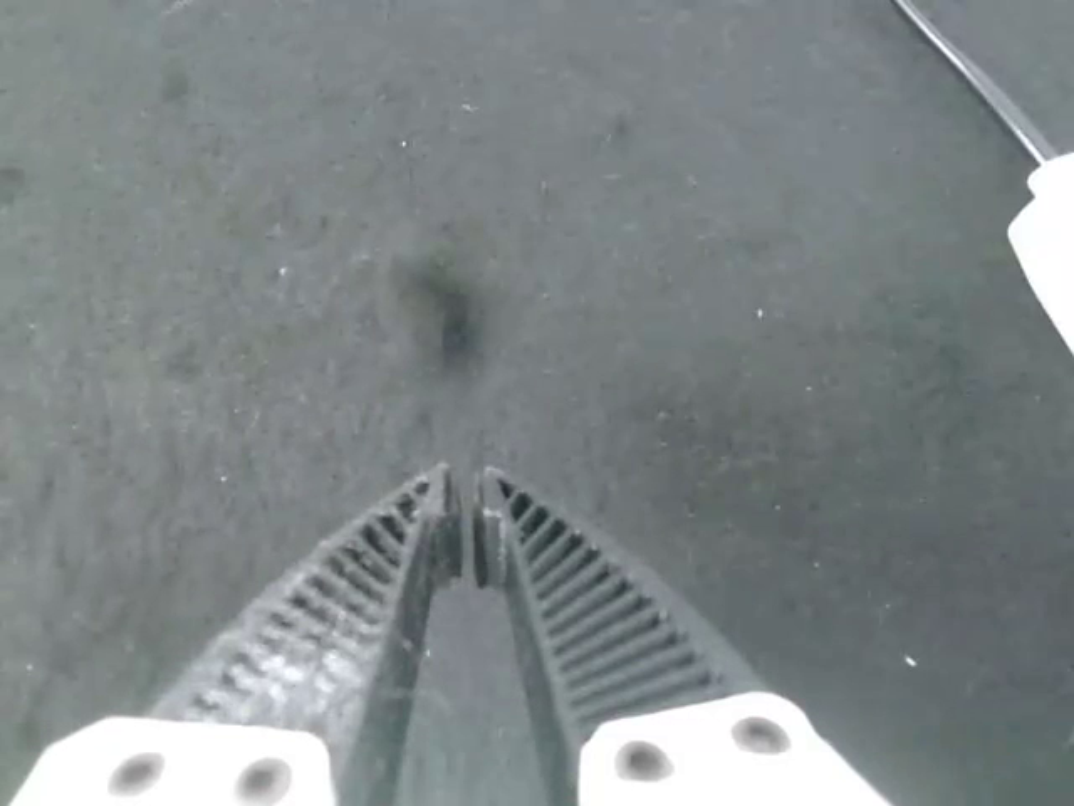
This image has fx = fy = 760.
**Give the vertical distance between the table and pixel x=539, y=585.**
~2.7 inches

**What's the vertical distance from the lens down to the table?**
~6.9 inches

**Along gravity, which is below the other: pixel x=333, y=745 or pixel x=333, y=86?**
pixel x=333, y=86

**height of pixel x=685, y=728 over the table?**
~3.6 inches

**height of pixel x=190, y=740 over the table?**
~4.0 inches

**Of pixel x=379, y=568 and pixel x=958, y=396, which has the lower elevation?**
pixel x=958, y=396

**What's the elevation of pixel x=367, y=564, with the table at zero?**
~2.8 inches

